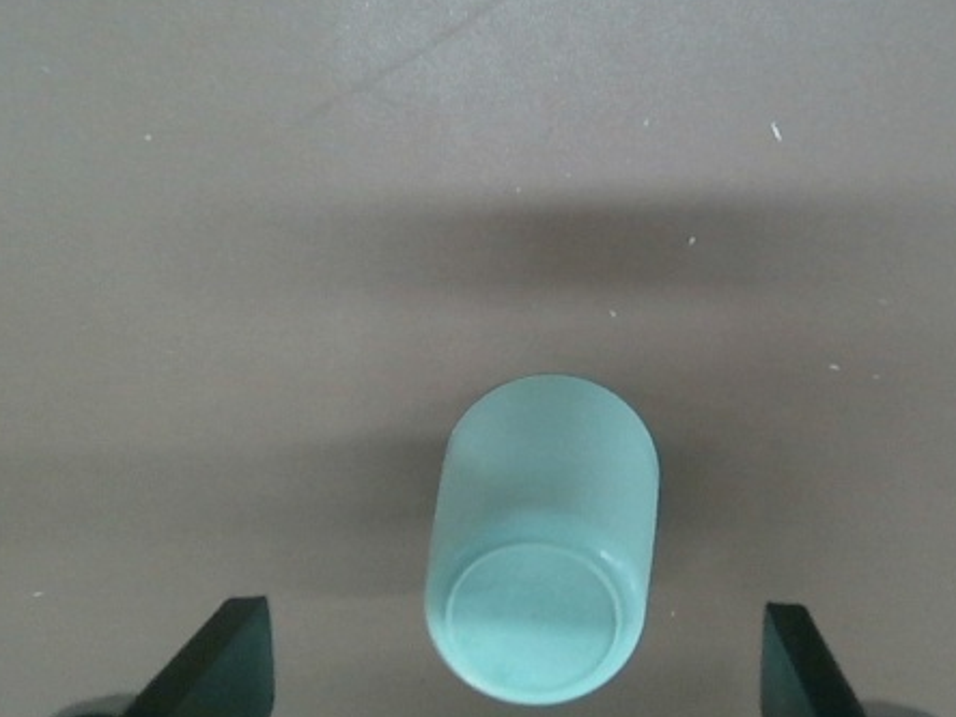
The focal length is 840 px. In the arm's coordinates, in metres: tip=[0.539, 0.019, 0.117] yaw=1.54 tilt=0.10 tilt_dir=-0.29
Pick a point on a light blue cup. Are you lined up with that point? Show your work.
Light blue cup: pixel (539, 573)
Where the gripper would land: (536, 542)
Error right in the image ≈ 0.001 m
Error up in the image ≈ -0.009 m
Image right, in the arm's axes = (cos(yaw), sin(yaw)) = (cos(1.54), sin(1.54)) = (0.031, 1.000)
Image up, in the arm's axes = (-sin(yaw), cos(yaw)) = (-1.000, 0.031)
Move = error right × image right + error up × image up = 0.001 × (0.031, 1.000) + (-0.009) × (-1.000, 0.031) = (0.009, 0.001) m
Goal = tip + move = (0.539, 0.019) + (0.009, 0.001) = (0.548, 0.020) m
Length of the move = √(0.009² + 0.001²) = 0.009 m
Lined up (within 0.02 m)? 0.009 < 0.02, so yes
